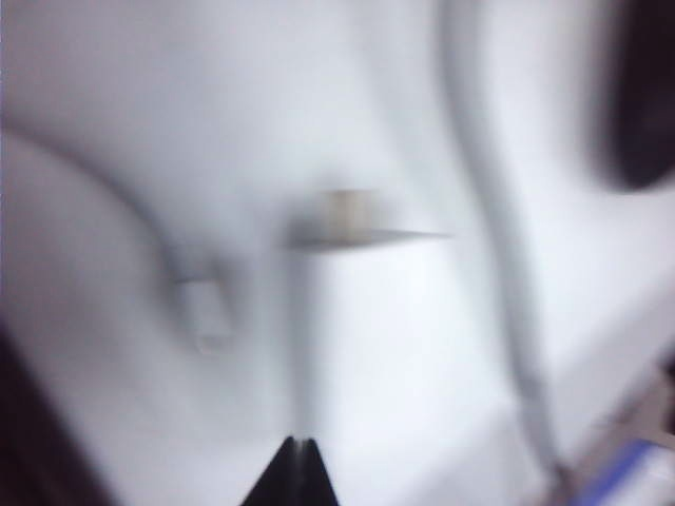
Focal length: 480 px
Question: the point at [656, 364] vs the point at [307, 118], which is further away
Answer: point at [656, 364]

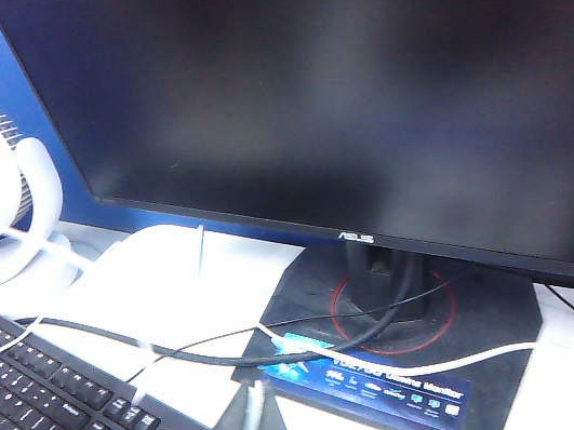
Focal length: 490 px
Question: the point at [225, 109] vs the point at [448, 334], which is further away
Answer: point at [448, 334]

